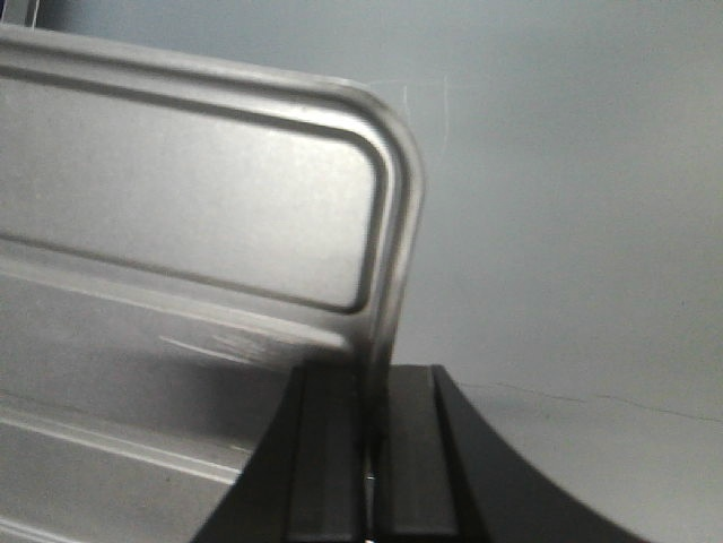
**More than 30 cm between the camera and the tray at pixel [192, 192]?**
no

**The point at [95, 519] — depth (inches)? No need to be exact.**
approximately 6 in

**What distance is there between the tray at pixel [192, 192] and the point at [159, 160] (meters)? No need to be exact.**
approximately 0.01 m

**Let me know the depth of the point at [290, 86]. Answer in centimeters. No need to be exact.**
approximately 11 cm

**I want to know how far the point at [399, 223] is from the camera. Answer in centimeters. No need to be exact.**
approximately 11 cm

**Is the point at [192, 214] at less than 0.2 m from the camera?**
yes

